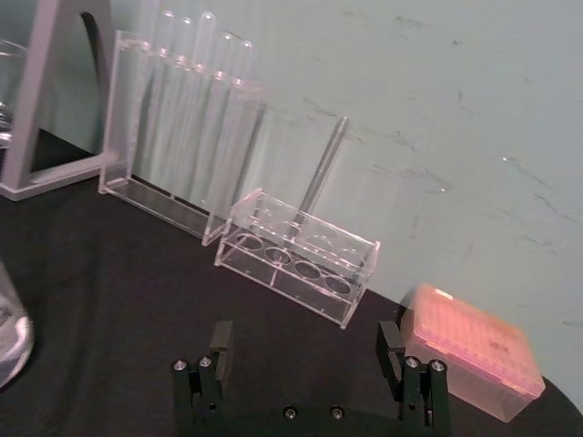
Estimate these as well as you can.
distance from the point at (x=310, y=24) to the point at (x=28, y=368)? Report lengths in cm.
about 38 centimeters
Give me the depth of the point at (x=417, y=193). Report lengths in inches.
about 15 inches
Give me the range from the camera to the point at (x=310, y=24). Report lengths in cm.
about 37 centimeters
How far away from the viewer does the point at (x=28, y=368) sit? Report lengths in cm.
about 23 centimeters
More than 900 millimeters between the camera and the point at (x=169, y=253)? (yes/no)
no
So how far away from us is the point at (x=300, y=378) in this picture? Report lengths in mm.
about 300 millimeters
